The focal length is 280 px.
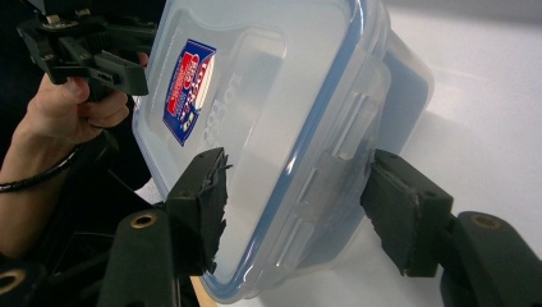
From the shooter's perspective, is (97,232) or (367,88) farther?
(97,232)

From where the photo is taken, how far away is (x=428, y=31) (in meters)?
0.162

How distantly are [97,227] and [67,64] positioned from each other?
0.320 metres

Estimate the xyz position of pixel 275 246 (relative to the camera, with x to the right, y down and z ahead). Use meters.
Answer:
(0.002, 0.029, 0.087)

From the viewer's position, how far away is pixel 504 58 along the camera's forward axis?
132mm

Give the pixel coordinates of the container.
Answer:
[275,83]

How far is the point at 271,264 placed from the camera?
0.090 metres

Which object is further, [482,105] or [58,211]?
[58,211]

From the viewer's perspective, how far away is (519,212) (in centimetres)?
10.9

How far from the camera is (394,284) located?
0.419 ft

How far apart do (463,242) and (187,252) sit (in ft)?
0.212

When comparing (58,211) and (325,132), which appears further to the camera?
(58,211)

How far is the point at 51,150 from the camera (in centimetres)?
31.2

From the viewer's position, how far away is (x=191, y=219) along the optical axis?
0.068 m

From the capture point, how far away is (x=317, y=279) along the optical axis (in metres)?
0.152

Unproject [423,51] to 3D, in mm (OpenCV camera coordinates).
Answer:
(89, -59, 160)

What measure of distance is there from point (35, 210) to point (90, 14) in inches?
10.01

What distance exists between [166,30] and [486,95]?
22.0 cm
